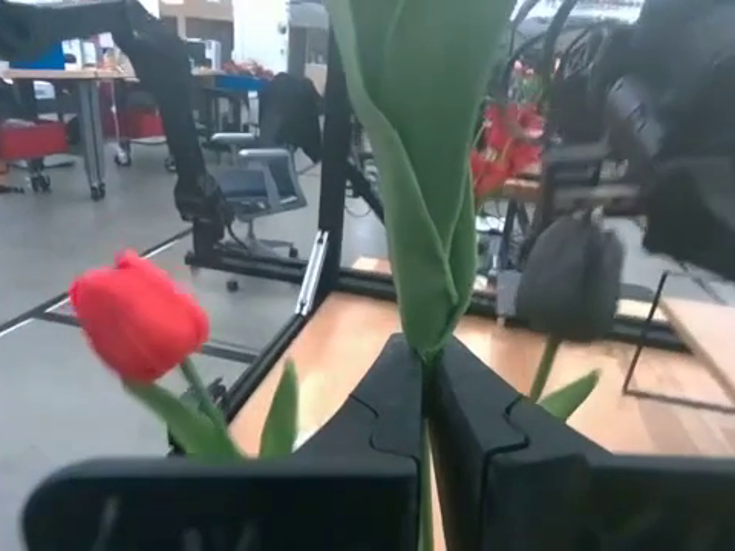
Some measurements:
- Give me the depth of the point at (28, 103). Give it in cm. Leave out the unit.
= 331.8
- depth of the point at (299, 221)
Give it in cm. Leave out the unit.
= 287.2
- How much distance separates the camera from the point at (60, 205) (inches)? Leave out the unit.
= 138.4
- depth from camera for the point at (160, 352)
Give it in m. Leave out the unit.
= 0.162
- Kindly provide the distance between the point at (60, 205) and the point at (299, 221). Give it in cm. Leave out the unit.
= 191.1
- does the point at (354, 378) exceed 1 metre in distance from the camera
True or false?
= false
